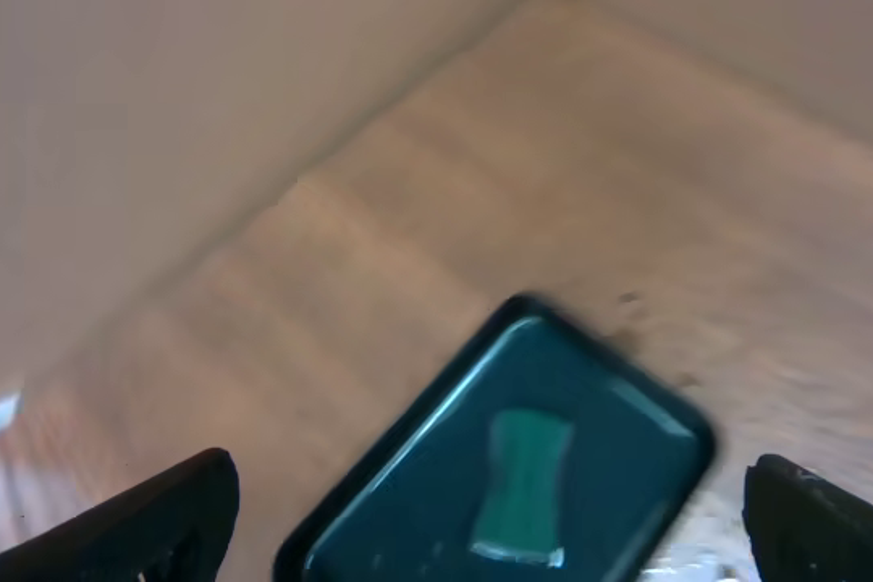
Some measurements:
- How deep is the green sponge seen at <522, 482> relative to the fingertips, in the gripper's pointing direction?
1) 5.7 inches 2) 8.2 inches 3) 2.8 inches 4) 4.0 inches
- 2
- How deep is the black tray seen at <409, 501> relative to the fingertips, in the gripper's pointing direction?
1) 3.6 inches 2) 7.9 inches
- 2
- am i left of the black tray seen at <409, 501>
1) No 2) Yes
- 1
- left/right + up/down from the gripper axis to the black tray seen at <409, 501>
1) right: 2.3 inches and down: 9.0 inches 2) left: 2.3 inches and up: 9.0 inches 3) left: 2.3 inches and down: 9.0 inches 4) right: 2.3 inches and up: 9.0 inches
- 3
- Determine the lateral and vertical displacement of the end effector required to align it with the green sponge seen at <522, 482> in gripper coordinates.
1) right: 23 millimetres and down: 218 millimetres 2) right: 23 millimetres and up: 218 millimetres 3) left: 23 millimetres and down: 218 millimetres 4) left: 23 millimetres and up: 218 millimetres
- 1
